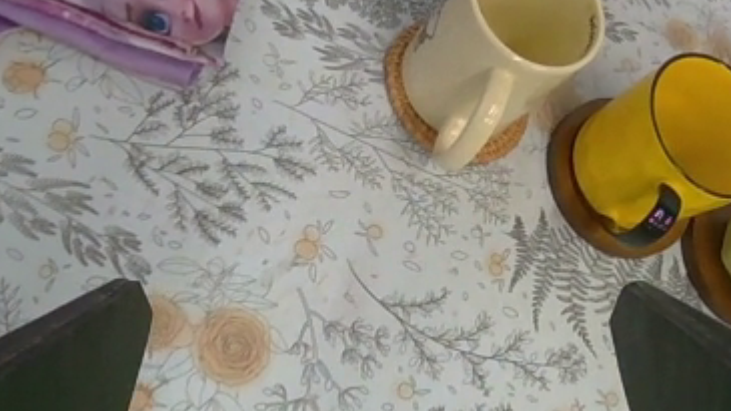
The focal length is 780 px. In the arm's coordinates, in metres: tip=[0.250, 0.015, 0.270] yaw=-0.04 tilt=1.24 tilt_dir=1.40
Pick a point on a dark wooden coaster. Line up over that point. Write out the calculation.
Dark wooden coaster: pixel (585, 221)
Going straight down, the gripper lands at: (186, 404)
Gap right in the image ≈ 0.232 m
Gap up in the image ≈ 0.118 m
Image right, in the arm's axes = (cos(yaw), sin(yaw)) = (cos(-0.04), sin(-0.04)) = (0.999, -0.040)
Image up, in the arm's axes = (-sin(yaw), cos(yaw)) = (0.040, 0.999)
Move = gap right * image right + gap up * image up = 0.232 * (0.999, -0.040) + 0.118 * (0.040, 0.999) = (0.236, 0.109) m
New position = tip + move = (0.250, 0.015) + (0.236, 0.109) = (0.486, 0.124) m
Distance to move = sqrt(0.236^2 + 0.109^2) = 0.260 m
Already lined up (within 0.02 m)? 0.260 >= 0.02, so no
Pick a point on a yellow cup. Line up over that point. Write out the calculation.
Yellow cup: pixel (647, 185)
Going straight down, the gripper lands at: (186, 404)
Gap right in the image ≈ 0.234 m
Gap up in the image ≈ 0.122 m
Image right, in the arm's axes = (cos(yaw), sin(yaw)) = (cos(-0.04), sin(-0.04)) = (0.999, -0.040)
Image up, in the arm's axes = (-sin(yaw), cos(yaw)) = (0.040, 0.999)
Move = gap right * image right + gap up * image up = 0.234 * (0.999, -0.040) + 0.122 * (0.040, 0.999) = (0.239, 0.113) m
New position = tip + move = (0.250, 0.015) + (0.239, 0.113) = (0.489, 0.128) m
Distance to move = sqrt(0.239^2 + 0.113^2) = 0.264 m
Already lined up (within 0.02 m)? 0.264 >= 0.02, so no
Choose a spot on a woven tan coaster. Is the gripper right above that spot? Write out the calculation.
Woven tan coaster: pixel (403, 109)
Going straight down, the gripper lands at: (186, 404)
Gap right in the image ≈ 0.110 m
Gap up in the image ≈ 0.175 m
Image right, in the arm's axes = (cos(yaw), sin(yaw)) = (cos(-0.04), sin(-0.04)) = (0.999, -0.040)
Image up, in the arm's axes = (-sin(yaw), cos(yaw)) = (0.040, 0.999)
Move = gap right * image right + gap up * image up = 0.110 * (0.999, -0.040) + 0.175 * (0.040, 0.999) = (0.117, 0.170) m
New position = tip + move = (0.250, 0.015) + (0.117, 0.170) = (0.367, 0.185) m
Distance to move = sqrt(0.117^2 + 0.170^2) = 0.206 m
Lined up (within 0.02 m)? 0.206 >= 0.02, so no
